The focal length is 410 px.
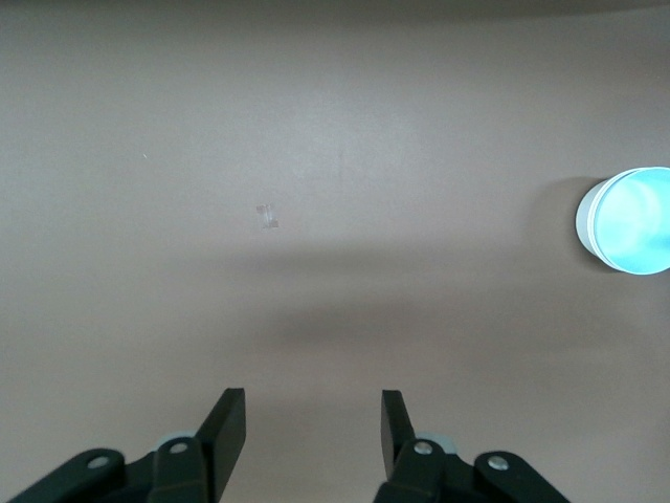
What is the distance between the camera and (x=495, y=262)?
50.3 cm

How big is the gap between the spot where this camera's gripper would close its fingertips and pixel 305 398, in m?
0.382

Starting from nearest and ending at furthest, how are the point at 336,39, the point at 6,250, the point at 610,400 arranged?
the point at 336,39 → the point at 6,250 → the point at 610,400

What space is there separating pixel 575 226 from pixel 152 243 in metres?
0.521

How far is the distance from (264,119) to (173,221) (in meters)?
0.165

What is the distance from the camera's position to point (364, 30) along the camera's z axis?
465 mm

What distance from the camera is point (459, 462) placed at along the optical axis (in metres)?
0.114

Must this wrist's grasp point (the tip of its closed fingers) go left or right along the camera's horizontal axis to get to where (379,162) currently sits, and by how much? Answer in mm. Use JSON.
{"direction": "right", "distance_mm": 60}

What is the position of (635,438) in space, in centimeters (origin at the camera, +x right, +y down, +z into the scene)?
(39.7, 24.3, 53.6)

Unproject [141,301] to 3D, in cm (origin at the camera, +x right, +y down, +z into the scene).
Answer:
(-24.6, 5.7, 50.6)

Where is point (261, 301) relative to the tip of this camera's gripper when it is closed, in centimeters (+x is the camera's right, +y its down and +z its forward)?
(-8.6, -0.6, 34.2)

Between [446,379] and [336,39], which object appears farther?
[446,379]

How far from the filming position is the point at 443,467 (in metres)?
0.107

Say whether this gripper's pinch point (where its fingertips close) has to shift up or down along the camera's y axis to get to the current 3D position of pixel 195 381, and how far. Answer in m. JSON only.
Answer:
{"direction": "down", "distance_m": 0.100}

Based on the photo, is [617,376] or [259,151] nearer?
[259,151]

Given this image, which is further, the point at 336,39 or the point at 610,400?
the point at 610,400

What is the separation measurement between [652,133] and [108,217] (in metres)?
0.665

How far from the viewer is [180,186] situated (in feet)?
1.599

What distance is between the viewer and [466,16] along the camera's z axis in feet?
1.519

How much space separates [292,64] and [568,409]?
558mm

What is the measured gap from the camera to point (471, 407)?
0.528 m

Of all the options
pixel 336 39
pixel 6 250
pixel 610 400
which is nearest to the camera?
pixel 336 39

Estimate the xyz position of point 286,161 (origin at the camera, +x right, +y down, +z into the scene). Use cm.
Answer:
(-6.2, -11.2, 48.5)

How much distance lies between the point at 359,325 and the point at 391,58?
32.2cm

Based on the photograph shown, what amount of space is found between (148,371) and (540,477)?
1.704 feet

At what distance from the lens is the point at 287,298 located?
0.506 meters

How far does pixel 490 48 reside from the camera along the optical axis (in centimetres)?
46.8
